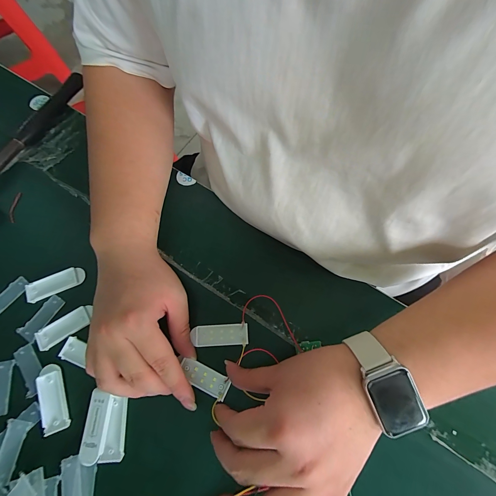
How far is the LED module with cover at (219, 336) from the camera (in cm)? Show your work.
Opposite edges: (190, 336), (248, 334)
Physical size: about 5.8 cm
Size in the image = sqrt((248 - 190)^2 + (336 - 334)^2) = 58 px
Focal length: about 270 px
Distance from the camera = focal length * physical size / size in the image = 270 * 5.8 / 58 = 27.0 cm
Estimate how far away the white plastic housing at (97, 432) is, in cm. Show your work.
Opposite edges: (103, 391), (87, 466)
Physical size: about 6.9 cm
Size in the image = sqrt((103 - 87)^2 + (466 - 391)^2) = 77 px
Distance from the camera = focal length * physical size / size in the image = 270 * 6.9 / 77 = 24.2 cm
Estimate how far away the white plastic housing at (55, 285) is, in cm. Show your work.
Opposite edges: (25, 296), (84, 272)
Physical size: about 6.8 cm
Size in the image = sqrt((84 - 25)^2 + (296 - 272)^2) = 64 px
Distance from the camera = focal length * physical size / size in the image = 270 * 6.8 / 64 = 28.7 cm
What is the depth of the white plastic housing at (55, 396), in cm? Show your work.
Opposite edges: (45, 366), (57, 432)
Physical size: about 6.2 cm
Size in the image = sqrt((57 - 45)^2 + (432 - 366)^2) = 67 px
Distance from the camera = focal length * physical size / size in the image = 270 * 6.2 / 67 = 25.0 cm
